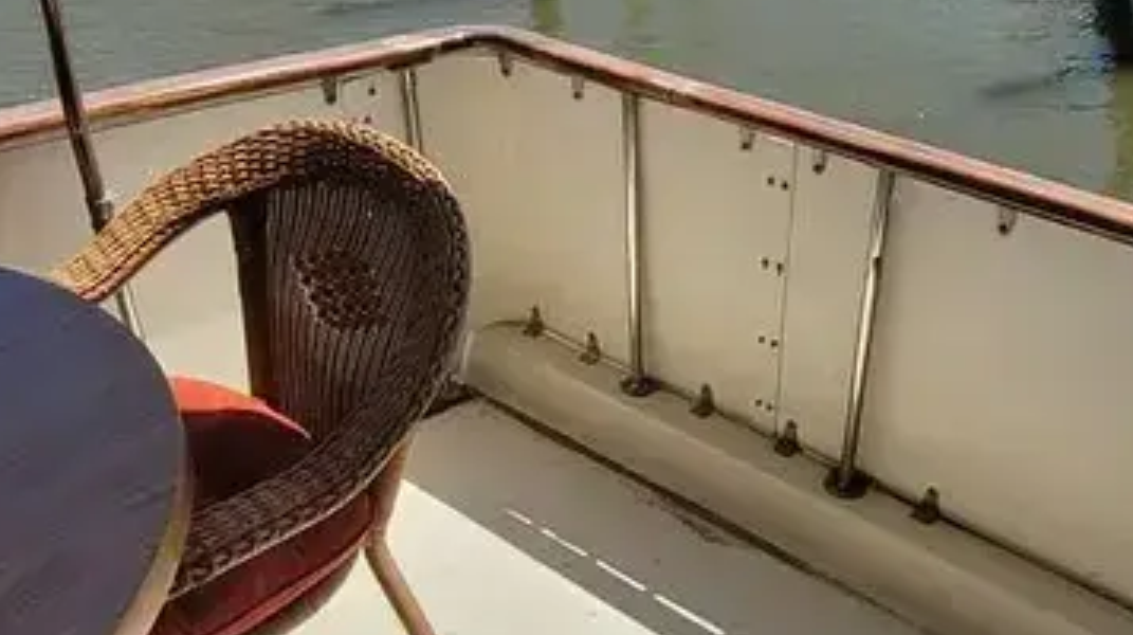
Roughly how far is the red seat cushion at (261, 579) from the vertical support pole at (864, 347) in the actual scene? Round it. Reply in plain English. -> As the crow flies, the red seat cushion at (261, 579) to the vertical support pole at (864, 347) is 1.0m.
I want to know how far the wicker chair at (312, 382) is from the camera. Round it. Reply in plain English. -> The wicker chair at (312, 382) sits 1.9m from the camera.
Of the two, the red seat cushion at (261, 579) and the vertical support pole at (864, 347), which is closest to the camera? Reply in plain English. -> Checking the red seat cushion at (261, 579) against the vertical support pole at (864, 347), the one with less depth is the red seat cushion.
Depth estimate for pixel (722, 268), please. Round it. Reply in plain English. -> The z-distance from the camera to pixel (722, 268) is 2.4m.
